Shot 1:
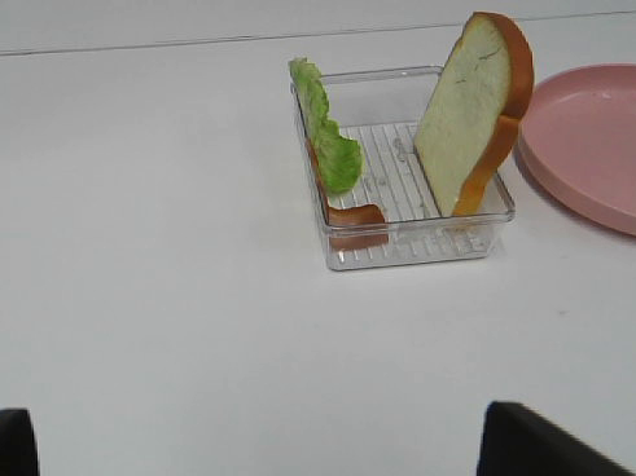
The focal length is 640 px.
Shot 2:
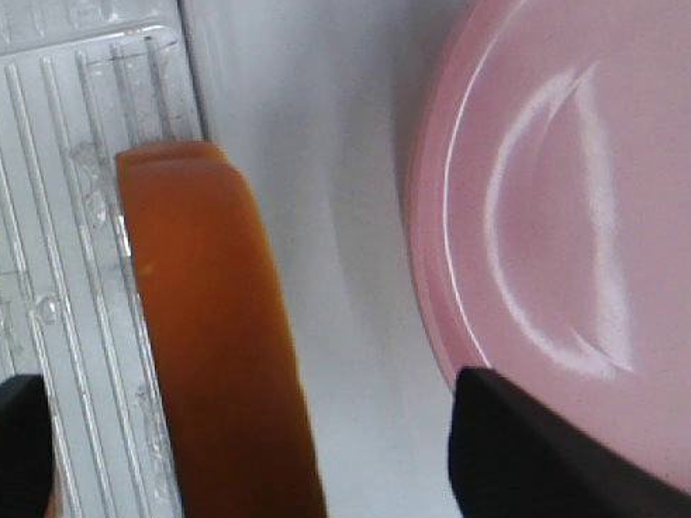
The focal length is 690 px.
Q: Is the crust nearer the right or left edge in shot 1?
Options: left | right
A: right
